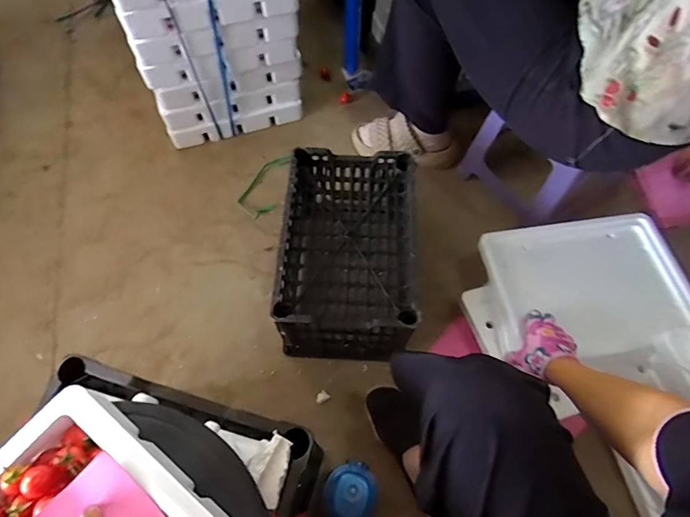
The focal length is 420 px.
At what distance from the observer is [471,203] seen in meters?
1.033

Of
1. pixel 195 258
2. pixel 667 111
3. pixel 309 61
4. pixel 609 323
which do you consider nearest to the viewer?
pixel 667 111

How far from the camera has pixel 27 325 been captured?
88.1 centimetres

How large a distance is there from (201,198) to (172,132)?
0.672ft

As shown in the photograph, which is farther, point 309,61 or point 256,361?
point 309,61

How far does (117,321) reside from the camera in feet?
2.922

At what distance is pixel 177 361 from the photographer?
2.800 feet

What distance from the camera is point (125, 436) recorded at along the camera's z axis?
0.422 metres

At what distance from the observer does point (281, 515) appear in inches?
18.57

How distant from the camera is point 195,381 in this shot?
2.732 feet

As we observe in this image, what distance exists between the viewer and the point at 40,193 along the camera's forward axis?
104.5 centimetres

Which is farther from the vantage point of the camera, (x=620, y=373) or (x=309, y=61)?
(x=309, y=61)

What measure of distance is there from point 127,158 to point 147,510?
97.4 centimetres

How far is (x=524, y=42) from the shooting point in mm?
757

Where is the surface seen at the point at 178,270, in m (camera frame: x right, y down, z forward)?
(-0.377, 0.028, 0.950)

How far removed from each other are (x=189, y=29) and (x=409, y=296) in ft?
2.329

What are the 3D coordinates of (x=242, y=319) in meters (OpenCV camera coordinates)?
(-0.219, 0.131, 0.901)

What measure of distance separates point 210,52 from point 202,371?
69.2cm

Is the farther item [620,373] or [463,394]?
[620,373]

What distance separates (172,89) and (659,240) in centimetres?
109.8

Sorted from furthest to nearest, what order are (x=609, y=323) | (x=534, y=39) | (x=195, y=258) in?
(x=195, y=258), (x=609, y=323), (x=534, y=39)

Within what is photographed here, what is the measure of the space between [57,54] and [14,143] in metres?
0.381

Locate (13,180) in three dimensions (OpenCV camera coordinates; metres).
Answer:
(-0.861, -0.204, 1.090)
